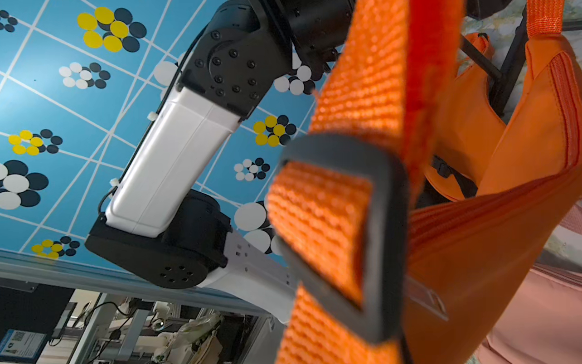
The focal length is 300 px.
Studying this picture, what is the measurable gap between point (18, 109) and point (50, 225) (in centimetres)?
23.6

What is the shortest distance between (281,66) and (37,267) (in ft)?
2.567

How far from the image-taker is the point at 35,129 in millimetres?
692

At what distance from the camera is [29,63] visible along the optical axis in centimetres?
64.1

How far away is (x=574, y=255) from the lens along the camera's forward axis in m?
0.309

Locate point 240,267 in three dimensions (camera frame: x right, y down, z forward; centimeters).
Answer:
(-6.3, 10.8, 46.5)

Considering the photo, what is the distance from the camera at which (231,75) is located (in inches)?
9.84

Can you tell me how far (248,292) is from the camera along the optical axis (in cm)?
50.0

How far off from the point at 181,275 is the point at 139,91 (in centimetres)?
43.2

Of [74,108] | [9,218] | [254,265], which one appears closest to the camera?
[254,265]

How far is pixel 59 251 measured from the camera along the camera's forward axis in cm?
80.8

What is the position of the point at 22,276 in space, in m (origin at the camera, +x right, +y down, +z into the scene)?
(-0.529, 0.169, 0.778)

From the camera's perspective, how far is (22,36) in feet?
2.037

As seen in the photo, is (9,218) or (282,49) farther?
(9,218)

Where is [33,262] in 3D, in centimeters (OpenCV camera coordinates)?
(-52.3, 14.7, 79.2)

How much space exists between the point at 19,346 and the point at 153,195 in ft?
2.471

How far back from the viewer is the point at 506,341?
0.336 m

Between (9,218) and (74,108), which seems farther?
(9,218)

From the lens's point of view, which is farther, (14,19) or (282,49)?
(14,19)

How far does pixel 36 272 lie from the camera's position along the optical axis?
781 mm

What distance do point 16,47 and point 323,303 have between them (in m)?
0.783

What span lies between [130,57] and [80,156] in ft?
0.720

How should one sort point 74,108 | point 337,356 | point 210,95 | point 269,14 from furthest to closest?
point 74,108 → point 210,95 → point 269,14 → point 337,356
